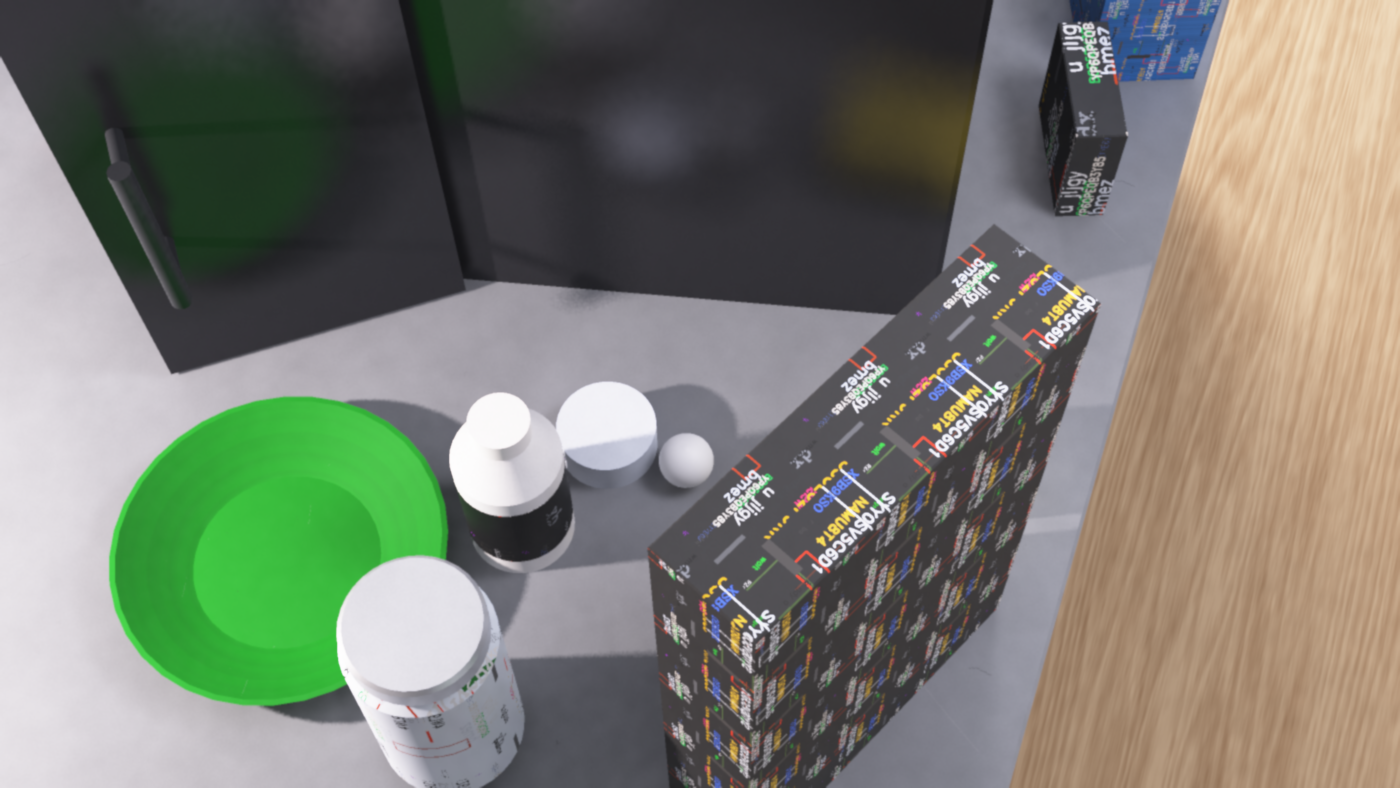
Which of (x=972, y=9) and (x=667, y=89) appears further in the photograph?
(x=667, y=89)

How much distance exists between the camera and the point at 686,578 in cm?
63.6

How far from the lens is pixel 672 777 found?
871 mm

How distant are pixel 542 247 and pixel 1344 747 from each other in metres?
1.05

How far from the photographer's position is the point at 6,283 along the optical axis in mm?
1056

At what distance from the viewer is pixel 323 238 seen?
0.96 metres

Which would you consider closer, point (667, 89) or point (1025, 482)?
point (1025, 482)

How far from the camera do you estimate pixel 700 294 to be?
1.04 m

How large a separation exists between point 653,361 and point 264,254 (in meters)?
0.22

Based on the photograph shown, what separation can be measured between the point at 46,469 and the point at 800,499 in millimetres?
522

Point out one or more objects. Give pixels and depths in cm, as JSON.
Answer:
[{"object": "cylinder", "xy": [607, 435], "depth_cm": 97.8}, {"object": "jar", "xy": [431, 672], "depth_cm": 79.0}]

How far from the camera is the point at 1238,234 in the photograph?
1.97m

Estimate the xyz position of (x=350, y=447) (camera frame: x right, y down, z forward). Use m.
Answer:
(-0.187, 0.029, 0.986)

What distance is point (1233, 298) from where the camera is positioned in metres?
1.93

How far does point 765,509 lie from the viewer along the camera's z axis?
2.127 ft

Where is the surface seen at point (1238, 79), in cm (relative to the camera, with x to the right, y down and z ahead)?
(60.7, -35.5, 207.3)

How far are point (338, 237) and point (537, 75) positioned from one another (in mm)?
156
